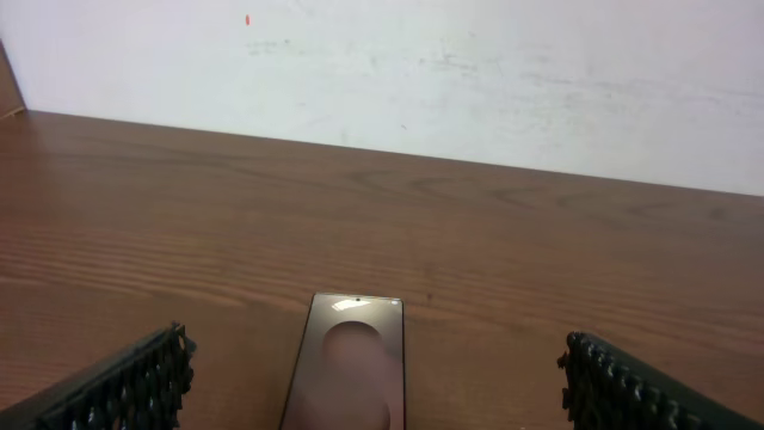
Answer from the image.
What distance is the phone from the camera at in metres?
0.270
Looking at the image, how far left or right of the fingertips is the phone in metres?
left by 0.025
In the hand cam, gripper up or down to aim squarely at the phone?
down
